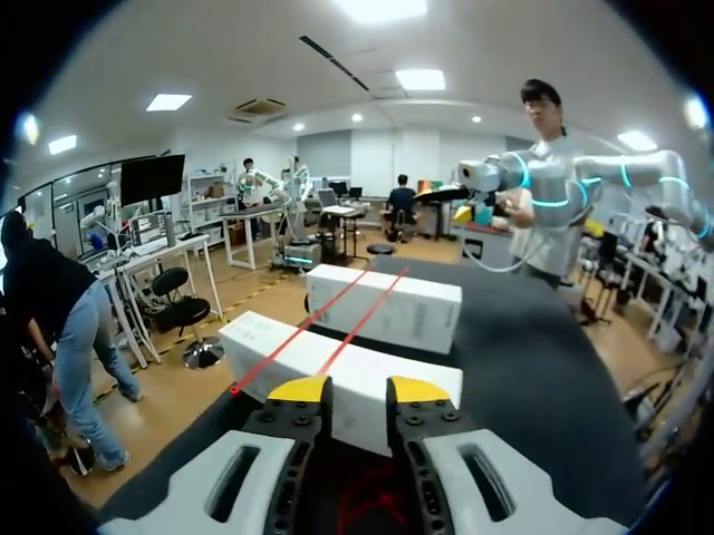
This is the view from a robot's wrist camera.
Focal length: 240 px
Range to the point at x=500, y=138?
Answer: Approximately 365.7 centimetres
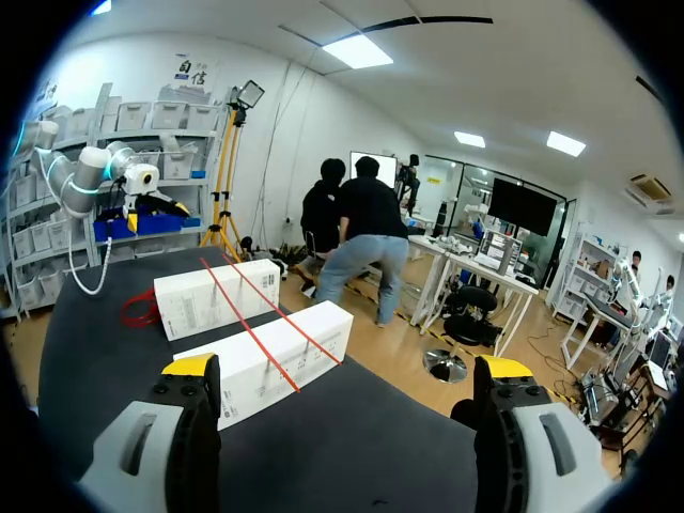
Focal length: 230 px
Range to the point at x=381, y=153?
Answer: Approximately 403.3 centimetres
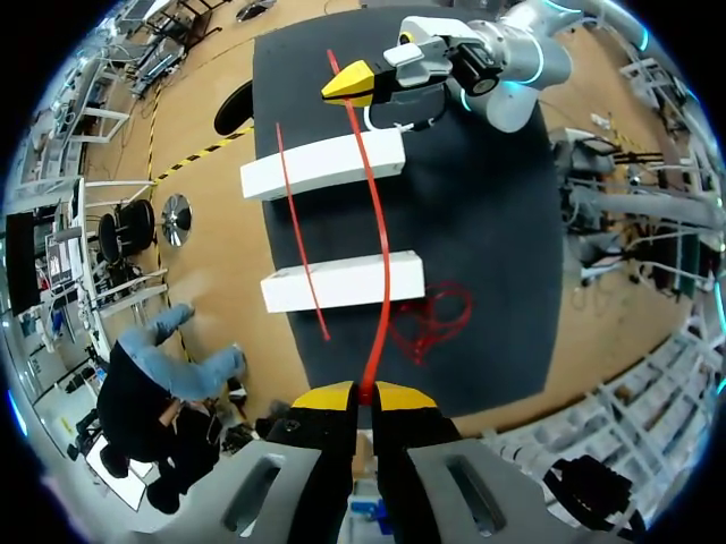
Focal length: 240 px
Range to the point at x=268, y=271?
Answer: Approximately 132.9 centimetres
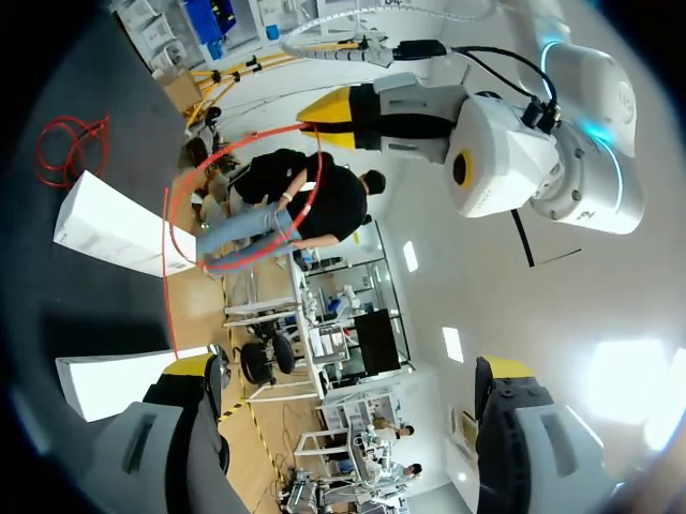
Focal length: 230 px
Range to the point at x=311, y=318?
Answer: Approximately 177.7 centimetres
